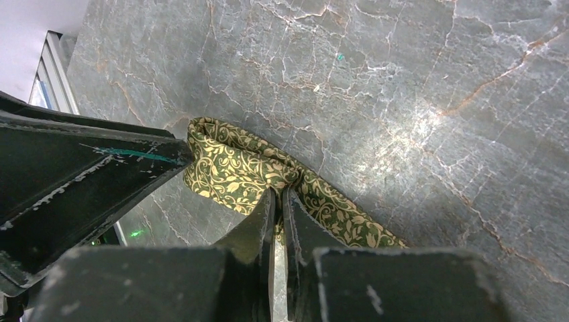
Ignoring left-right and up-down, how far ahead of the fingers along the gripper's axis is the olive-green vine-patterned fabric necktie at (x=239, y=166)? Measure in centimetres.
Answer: Approx. 1.0 cm
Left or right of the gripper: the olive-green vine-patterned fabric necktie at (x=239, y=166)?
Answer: Left
